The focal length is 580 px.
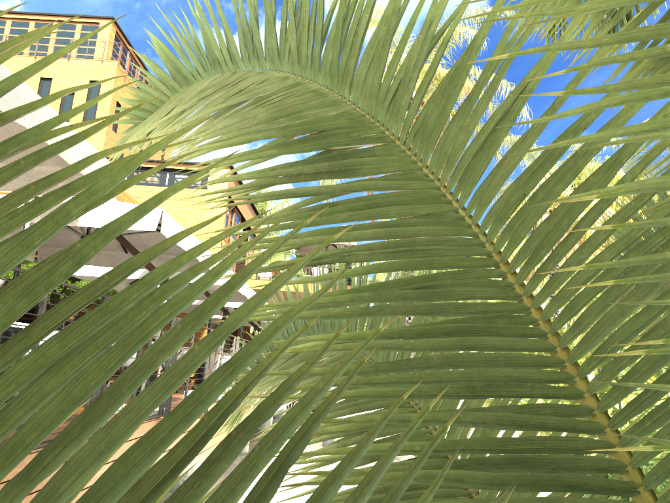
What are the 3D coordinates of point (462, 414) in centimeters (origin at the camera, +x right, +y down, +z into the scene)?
(12, 16, 54)

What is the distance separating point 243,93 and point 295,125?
0.28 meters

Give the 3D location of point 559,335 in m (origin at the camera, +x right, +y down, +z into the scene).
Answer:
(0.25, 0.10, 0.64)

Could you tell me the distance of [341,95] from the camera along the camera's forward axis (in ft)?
3.53

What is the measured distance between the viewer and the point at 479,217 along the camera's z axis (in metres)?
0.76

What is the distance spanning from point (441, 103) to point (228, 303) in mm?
11256

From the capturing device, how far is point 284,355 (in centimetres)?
182

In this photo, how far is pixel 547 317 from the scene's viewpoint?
0.65m

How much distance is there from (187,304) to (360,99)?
2.17ft

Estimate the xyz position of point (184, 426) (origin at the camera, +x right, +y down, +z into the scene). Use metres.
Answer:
(-0.10, 0.12, 0.38)

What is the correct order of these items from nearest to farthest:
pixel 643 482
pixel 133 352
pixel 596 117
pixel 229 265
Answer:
pixel 133 352
pixel 229 265
pixel 643 482
pixel 596 117

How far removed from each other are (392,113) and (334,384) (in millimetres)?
499

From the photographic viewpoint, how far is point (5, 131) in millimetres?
3906

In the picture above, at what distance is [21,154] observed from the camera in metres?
4.13

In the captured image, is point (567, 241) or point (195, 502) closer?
point (195, 502)

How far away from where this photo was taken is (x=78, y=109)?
1.85ft

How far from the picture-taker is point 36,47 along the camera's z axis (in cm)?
2970

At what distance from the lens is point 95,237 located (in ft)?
1.46

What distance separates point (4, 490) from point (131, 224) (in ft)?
0.68

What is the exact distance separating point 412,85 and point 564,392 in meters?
0.52

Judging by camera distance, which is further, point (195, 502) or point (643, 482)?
point (643, 482)

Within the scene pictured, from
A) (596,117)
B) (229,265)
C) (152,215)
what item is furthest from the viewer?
(152,215)

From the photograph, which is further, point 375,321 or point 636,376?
point 375,321
